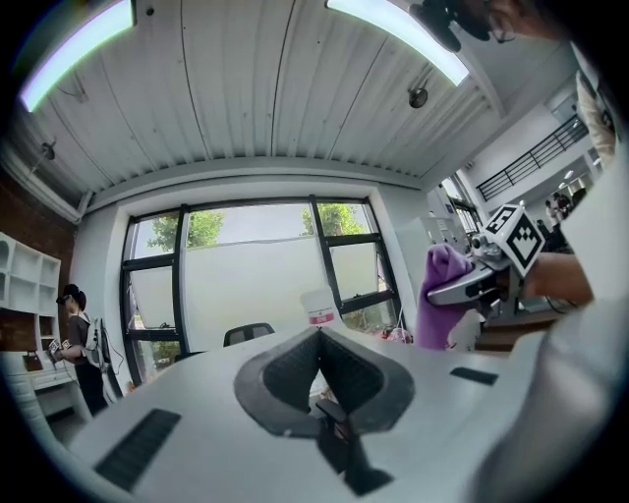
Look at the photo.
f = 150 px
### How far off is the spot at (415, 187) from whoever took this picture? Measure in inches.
The depth is 88.8 in.

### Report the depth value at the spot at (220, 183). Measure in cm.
Roughly 142.2 cm.

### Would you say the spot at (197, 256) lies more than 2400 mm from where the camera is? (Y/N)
N

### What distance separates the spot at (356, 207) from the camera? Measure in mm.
About 2257 mm.

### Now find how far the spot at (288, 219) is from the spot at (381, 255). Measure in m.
1.389 m

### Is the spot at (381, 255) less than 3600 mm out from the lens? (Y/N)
Y

